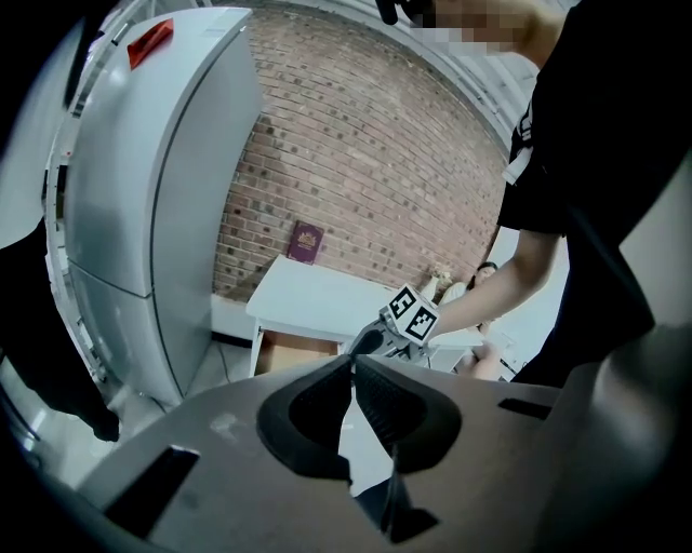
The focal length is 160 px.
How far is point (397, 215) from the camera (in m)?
0.980
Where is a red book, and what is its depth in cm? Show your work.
Pixel: (306, 239)
Endpoints: (291, 238), (318, 246)
Size in pixels = sqrt((318 - 291)**2 + (246 - 238)**2) = 28 px
Actual size ~ 15.2 cm
Depth = focal length * actual size / size in pixels = 160 * 15.2 / 28 = 86.9 cm
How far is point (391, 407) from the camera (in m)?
0.065
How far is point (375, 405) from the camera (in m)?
0.077
